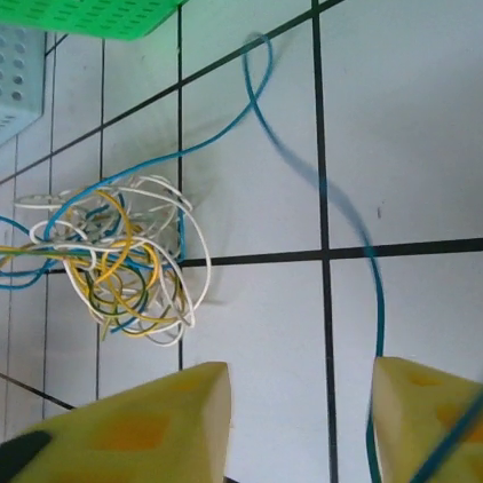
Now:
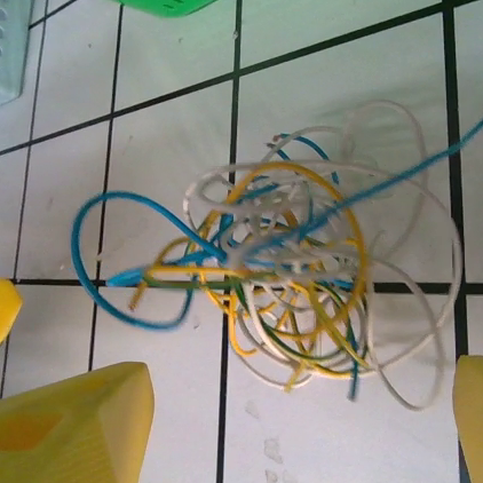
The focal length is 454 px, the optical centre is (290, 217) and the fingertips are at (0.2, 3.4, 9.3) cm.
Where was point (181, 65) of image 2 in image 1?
[144, 80]
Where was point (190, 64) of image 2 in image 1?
[150, 78]
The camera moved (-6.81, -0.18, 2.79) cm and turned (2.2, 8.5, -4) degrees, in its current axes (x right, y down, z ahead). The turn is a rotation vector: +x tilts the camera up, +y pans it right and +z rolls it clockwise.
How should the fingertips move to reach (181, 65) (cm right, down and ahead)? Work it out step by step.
Match in image 1: (144, 80)
Lens distortion: small
Corrected for the turn = (144, 80) rotated by (-2.2, -8.5, 4) degrees = (78, 79)
Disparity in x = 78 − 181 = -103 px
Pixels from centre = 78 − 290 = -212 px
Depth = (focal length × move right − pixels from centre × move ahead) ÷ disparity = (454 × (-6.81) − (-212) × 2.79) ÷ (-103) = (-3091.74 − (-591.48)) ÷ (-103) = -2500.26 ÷ (-103) = 24.3 cm
Right of the camera = (x − centre x) × depth ÷ focal length = (181 − 290) × 24.3 ÷ 454 = -5.8 cm
Down from the camera = (y − centre y) × depth ÷ focal length = (65 − 217) × 24.3 ÷ 454 = -8.1 cm
From the fingertips = (right, down, depth) − fingertips = (-5.8, -8.1, 24.3) − (0.2, 3.4, 9.3) = (-6.0, -11.5, 15.0) cm
Would closing now pinch that exact spot? no
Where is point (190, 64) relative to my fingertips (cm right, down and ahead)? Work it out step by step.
Match in image 1: (150, 78)
Lens distortion: small
Corrected for the turn = (150, 78) rotated by (-2.2, -8.5, 4) degrees = (85, 77)
Disparity in x = 85 − 190 = -105 px
Pixels from centre = 85 − 290 = -205 px
Depth = (focal length × move right − pixels from centre × move ahead) ÷ disparity = (454 × (-6.81) − (-205) × 2.79) ÷ (-105) = (-3091.74 − (-571.95)) ÷ (-105) = -2519.79 ÷ (-105) = 24.0 cm
Right of the camera = (x − centre x) × depth ÷ focal length = (190 − 290) × 24.0 ÷ 454 = -5.3 cm
Down from the camera = (y − centre y) × depth ÷ focal length = (64 − 217) × 24.0 ÷ 454 = -8.1 cm
From the fingertips = (right, down, depth) − fingertips = (-5.3, -8.1, 24.0) − (0.2, 3.4, 9.3) = (-5.5, -11.5, 14.7) cm
Would closing now pinch that exact spot? no
